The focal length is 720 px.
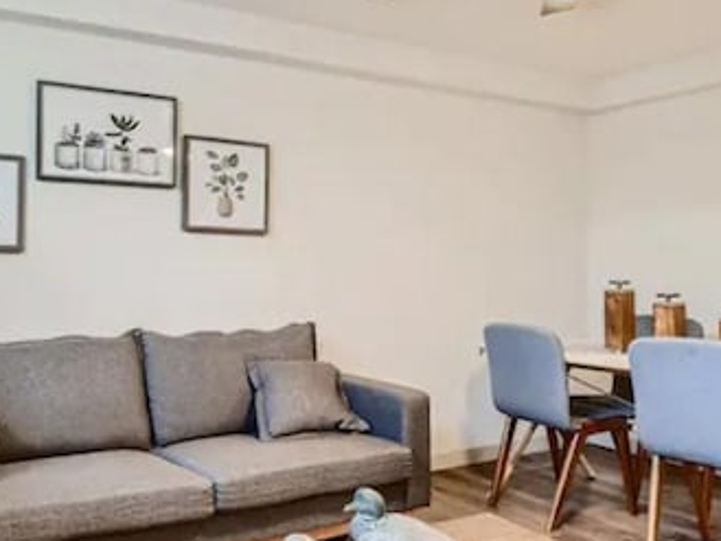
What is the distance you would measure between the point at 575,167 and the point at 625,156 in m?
0.30

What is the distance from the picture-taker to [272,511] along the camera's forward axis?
8.56ft

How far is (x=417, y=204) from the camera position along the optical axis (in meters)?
4.28

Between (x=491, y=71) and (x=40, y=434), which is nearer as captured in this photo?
(x=40, y=434)

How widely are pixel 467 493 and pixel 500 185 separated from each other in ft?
6.24

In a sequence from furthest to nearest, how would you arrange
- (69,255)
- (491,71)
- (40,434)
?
1. (491,71)
2. (69,255)
3. (40,434)

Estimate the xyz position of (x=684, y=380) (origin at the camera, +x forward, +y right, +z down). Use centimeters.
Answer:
(284, 115, 40)

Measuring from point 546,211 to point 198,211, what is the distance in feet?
8.18

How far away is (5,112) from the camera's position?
2.86 metres

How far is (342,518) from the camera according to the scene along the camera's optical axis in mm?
2804

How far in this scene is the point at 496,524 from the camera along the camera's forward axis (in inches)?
85.9

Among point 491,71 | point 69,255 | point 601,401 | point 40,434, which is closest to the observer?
point 40,434

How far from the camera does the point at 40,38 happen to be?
2.95 m

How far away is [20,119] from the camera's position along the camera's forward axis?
290 centimetres

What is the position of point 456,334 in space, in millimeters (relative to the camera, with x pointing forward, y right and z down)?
(4445, 550, 382)

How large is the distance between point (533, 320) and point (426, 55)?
183 centimetres

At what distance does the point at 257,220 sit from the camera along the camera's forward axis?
3608 mm

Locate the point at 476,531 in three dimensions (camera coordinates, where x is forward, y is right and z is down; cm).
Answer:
(211, 32, 74)

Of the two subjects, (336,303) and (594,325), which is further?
(594,325)

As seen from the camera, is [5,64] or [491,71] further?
[491,71]

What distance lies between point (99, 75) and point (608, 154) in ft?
11.1

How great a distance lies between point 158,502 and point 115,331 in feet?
3.56

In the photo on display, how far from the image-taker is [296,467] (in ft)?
8.64
